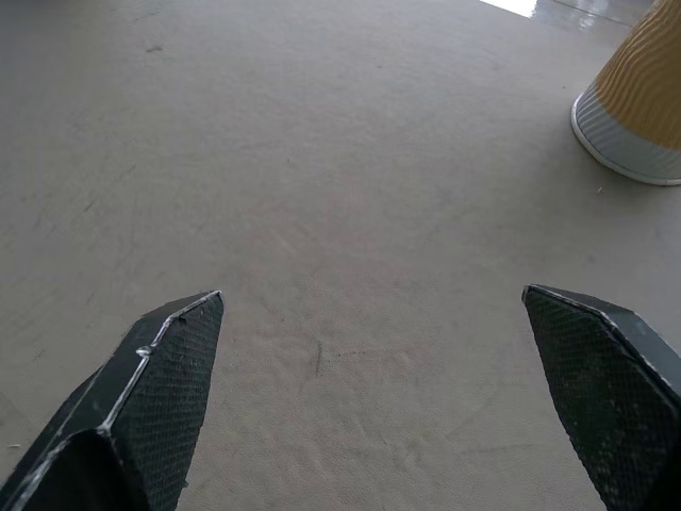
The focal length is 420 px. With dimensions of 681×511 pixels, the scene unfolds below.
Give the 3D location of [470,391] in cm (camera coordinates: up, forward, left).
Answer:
(-4.6, 14.1, -4.6)

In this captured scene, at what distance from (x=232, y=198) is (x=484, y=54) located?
0.585 ft

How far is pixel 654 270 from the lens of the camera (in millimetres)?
169

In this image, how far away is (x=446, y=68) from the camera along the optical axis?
241 millimetres

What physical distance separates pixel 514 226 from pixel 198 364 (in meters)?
0.146

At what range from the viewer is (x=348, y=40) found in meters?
0.255

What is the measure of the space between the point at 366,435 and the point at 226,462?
44mm

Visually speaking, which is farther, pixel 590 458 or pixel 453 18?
pixel 453 18

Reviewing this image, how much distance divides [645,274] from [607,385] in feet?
0.416

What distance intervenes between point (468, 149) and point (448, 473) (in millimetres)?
146

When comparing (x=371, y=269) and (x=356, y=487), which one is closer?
(x=356, y=487)

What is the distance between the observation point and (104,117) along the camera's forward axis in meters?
0.211

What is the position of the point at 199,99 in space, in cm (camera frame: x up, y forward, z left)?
(8.3, 22.1, 7.2)

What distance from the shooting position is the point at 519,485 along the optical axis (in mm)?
125

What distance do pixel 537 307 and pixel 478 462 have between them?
0.203ft

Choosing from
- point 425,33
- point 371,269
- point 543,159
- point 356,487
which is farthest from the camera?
point 425,33

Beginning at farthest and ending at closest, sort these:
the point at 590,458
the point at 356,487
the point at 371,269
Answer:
the point at 371,269 → the point at 356,487 → the point at 590,458

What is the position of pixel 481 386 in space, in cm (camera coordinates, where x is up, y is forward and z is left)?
(-4.4, 14.2, -5.0)

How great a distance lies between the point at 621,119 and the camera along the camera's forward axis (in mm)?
196

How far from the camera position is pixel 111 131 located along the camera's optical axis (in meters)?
0.206

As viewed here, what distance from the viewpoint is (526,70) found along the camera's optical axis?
24.1 cm

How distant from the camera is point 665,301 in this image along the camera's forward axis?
0.161 metres

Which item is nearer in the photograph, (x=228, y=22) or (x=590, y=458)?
(x=590, y=458)
